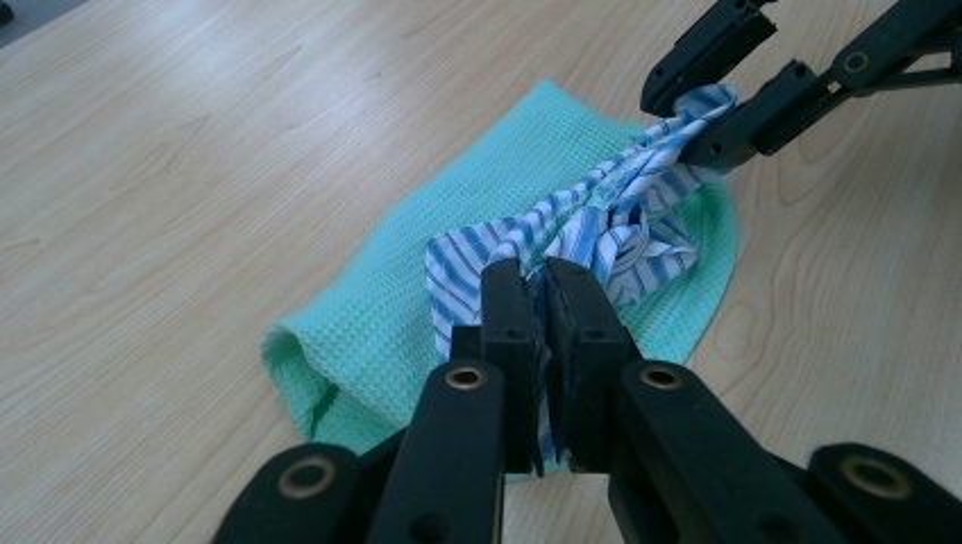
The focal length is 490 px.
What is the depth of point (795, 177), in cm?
20.8
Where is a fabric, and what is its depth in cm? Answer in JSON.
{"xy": [348, 354], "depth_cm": 16.2}
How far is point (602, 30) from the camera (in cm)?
27.7
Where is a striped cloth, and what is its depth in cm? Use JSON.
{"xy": [606, 225], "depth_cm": 15.5}
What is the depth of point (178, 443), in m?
0.17
